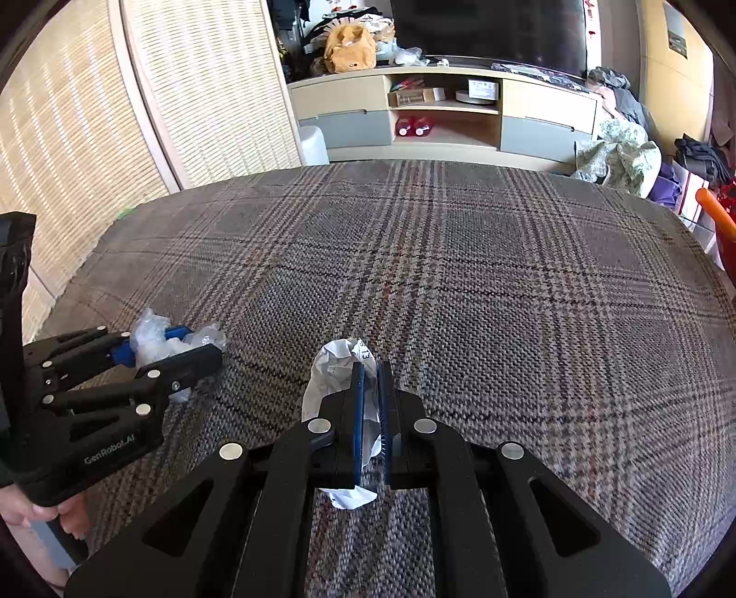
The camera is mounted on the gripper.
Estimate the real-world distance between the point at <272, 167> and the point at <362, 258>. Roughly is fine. about 77 cm
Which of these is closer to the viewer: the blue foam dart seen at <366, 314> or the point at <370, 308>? I'd need a view that shows the blue foam dart, and this one doesn't.
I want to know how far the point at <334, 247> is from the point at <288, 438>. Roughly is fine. about 16 cm
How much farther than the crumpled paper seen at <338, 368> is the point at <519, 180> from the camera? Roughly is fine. about 12 cm
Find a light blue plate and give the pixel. This photo doesn't show any light blue plate.
